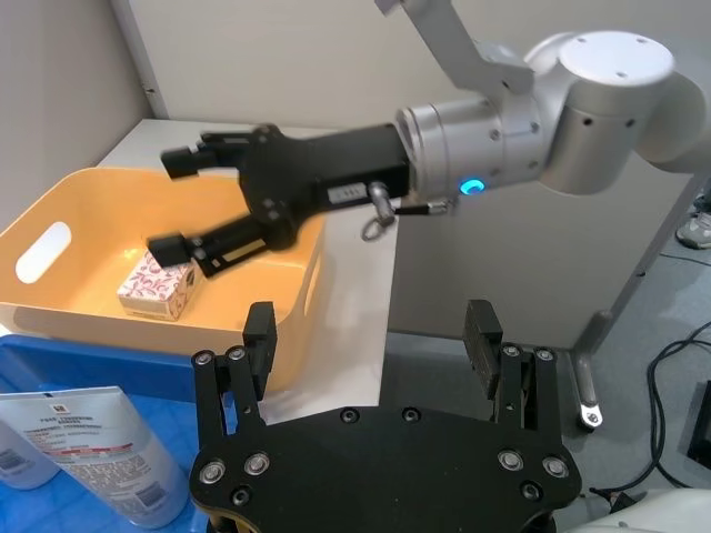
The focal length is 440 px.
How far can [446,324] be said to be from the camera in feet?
3.689

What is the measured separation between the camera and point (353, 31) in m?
0.644

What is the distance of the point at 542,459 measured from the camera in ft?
0.353

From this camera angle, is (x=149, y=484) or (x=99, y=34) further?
(x=99, y=34)

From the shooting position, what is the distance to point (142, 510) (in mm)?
299

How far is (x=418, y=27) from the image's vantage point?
19.3cm

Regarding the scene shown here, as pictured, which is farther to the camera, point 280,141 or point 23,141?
point 23,141

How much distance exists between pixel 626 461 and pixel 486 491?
45.62 inches

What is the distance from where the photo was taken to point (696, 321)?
4.361ft

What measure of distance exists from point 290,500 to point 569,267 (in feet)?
3.161

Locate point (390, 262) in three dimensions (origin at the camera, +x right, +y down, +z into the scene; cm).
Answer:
(4.4, -0.6, 54.3)

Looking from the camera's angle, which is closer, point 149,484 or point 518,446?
point 518,446

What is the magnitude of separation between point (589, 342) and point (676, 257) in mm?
759

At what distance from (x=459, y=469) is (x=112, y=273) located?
0.501 meters

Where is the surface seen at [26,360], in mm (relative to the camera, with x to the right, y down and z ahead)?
(-288, 82, 379)

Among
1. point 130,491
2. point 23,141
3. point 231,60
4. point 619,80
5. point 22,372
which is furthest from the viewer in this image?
point 231,60

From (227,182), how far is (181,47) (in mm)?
387

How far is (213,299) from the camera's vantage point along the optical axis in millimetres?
483

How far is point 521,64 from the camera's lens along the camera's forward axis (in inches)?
8.54

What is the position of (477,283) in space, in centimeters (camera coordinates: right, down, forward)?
(28.0, 3.8, 100.2)

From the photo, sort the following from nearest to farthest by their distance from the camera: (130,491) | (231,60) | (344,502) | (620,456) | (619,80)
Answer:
(344,502) → (619,80) → (130,491) → (231,60) → (620,456)

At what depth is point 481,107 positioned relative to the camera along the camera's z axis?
0.784 feet

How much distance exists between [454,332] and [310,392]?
2.580 feet
